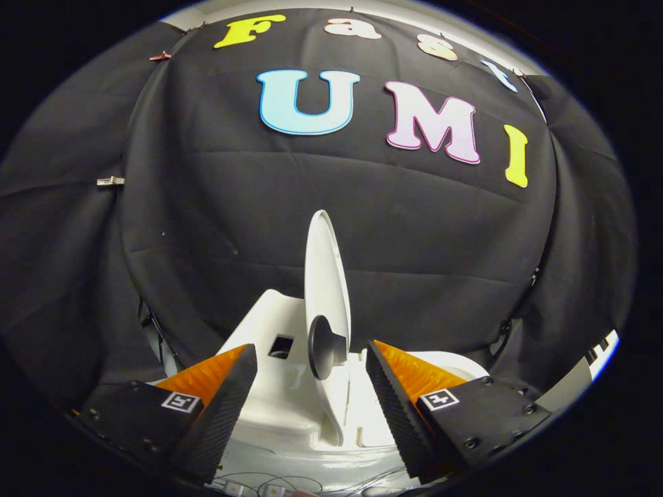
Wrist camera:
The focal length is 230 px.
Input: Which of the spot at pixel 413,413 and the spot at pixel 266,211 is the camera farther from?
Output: the spot at pixel 266,211
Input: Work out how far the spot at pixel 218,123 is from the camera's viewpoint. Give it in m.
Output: 0.551m
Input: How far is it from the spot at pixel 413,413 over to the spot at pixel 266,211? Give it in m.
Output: 0.666m
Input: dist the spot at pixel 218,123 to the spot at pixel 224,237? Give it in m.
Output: 0.442m
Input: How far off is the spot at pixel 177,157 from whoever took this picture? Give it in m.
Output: 0.571m
